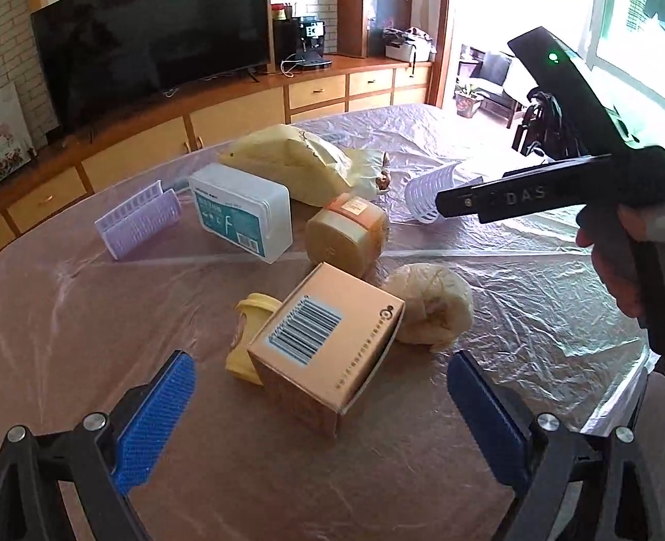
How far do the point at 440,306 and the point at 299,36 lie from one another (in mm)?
1967

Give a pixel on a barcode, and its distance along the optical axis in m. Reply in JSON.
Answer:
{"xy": [322, 341], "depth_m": 0.123}

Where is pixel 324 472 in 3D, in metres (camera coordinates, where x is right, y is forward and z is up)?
(-0.003, 0.135, -0.100)

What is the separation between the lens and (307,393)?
0.366 feet

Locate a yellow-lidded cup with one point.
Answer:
(249, 337)

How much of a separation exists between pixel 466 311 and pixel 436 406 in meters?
0.055

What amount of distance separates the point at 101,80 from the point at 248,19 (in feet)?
2.761

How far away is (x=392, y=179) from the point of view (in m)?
0.303

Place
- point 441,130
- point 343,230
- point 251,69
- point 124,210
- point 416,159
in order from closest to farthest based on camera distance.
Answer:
point 343,230 → point 124,210 → point 416,159 → point 441,130 → point 251,69

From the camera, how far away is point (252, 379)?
0.500 ft

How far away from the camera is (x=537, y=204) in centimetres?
13.8

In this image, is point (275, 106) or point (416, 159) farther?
point (275, 106)

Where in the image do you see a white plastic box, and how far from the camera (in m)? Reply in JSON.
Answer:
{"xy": [242, 212], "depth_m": 0.202}

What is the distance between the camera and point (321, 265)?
149 millimetres

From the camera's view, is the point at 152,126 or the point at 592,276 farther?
the point at 152,126

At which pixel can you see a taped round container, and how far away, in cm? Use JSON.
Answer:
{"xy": [349, 236], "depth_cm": 18.7}

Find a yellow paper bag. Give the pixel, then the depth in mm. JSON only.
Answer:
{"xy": [288, 165], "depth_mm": 239}

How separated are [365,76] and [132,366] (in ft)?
7.142

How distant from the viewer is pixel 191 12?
1089 millimetres

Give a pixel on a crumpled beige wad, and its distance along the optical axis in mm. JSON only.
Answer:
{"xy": [432, 307], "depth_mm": 152}

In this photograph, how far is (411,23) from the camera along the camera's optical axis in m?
1.997

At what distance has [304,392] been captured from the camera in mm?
112

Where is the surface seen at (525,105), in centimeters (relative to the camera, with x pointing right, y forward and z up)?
(169.5, 213.0, 142.2)
